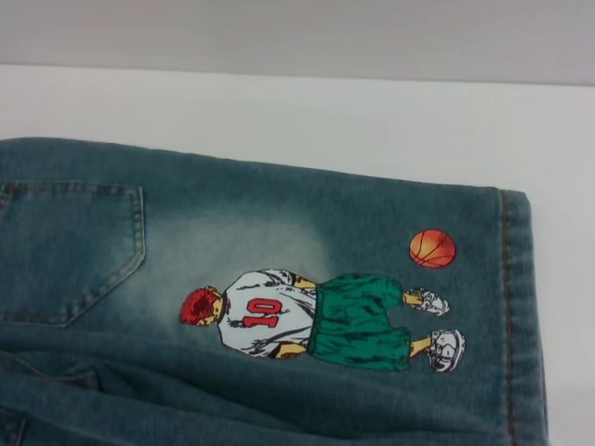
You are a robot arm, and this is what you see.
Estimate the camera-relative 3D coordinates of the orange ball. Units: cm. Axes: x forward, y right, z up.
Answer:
34.3, 7.8, -1.6
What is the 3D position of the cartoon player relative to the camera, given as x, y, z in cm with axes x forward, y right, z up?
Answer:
33.3, -1.9, -5.3
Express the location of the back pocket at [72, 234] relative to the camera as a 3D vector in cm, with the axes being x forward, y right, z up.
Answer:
39.0, -15.9, -0.7
